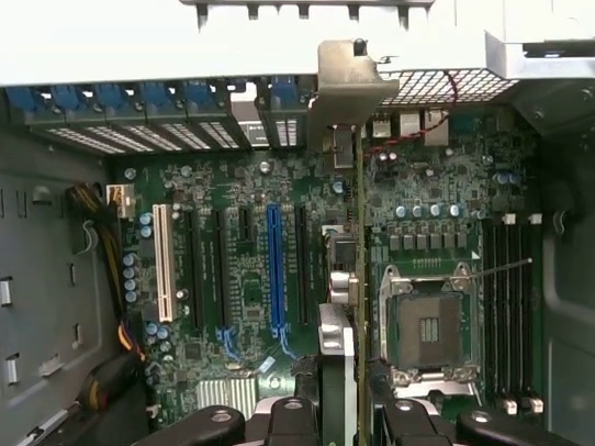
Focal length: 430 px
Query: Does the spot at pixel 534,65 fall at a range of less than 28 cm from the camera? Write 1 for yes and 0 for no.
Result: 1
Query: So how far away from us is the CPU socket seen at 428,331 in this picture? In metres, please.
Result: about 0.33 m
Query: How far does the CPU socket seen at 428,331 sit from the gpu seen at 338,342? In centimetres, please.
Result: about 22 cm
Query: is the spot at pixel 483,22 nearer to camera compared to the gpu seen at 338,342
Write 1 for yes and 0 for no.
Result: 0
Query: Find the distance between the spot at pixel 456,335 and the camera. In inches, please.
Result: about 13 in
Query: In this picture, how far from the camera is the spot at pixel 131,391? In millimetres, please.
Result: about 295 mm
